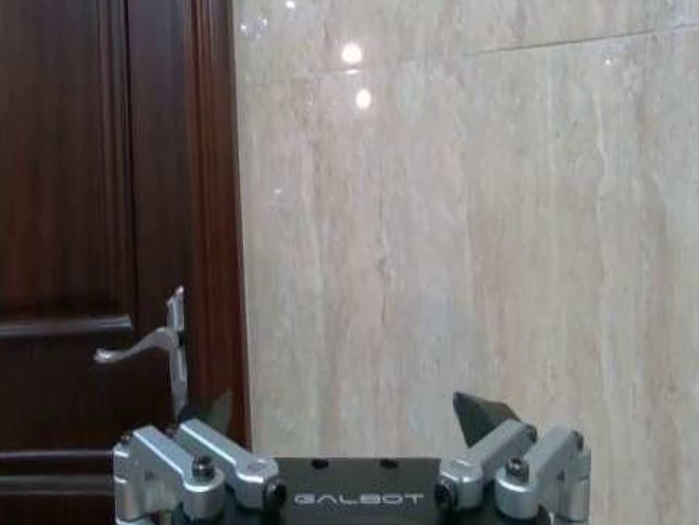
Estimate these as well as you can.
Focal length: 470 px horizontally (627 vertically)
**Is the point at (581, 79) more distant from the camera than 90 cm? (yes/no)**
No.

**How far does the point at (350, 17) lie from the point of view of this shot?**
The depth is 50.8 cm.

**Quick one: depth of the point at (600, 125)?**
It's 48.9 cm away.

